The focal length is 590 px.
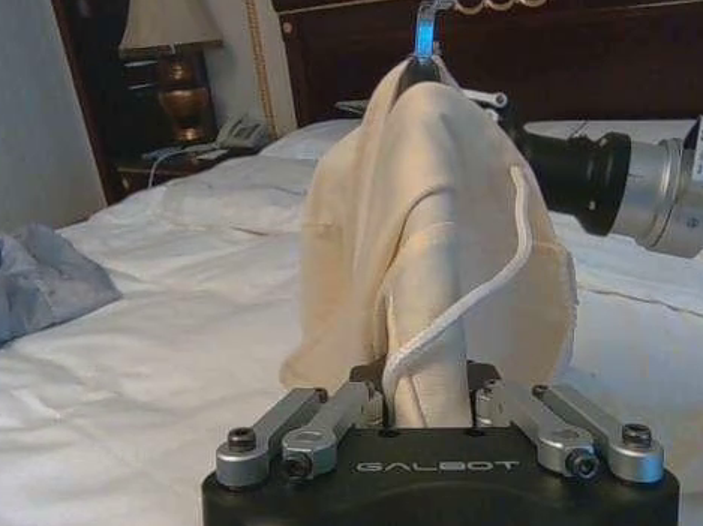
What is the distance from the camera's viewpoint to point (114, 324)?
39.16 inches

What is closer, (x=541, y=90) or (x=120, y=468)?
(x=120, y=468)

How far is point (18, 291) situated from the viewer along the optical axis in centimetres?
103.4

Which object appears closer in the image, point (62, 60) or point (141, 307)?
point (141, 307)

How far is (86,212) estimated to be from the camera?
12.015ft

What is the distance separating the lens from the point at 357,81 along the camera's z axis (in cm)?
228.1

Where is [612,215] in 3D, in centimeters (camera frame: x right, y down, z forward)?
(16.3, -3.0, 35.8)

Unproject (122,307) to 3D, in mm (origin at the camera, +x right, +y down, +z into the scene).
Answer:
(-401, 78, 1066)

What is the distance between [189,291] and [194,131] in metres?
1.748

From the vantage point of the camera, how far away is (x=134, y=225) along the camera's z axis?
5.324 ft

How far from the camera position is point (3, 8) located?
10.428ft

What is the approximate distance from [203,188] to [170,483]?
114.0 centimetres

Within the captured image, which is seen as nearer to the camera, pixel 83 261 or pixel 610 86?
pixel 83 261

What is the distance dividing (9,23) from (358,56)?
2151mm

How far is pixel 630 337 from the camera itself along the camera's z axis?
756 millimetres

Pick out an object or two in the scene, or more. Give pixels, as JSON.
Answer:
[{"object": "shirt", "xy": [424, 219]}]

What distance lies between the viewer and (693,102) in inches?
64.29

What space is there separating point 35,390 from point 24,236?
0.749 m
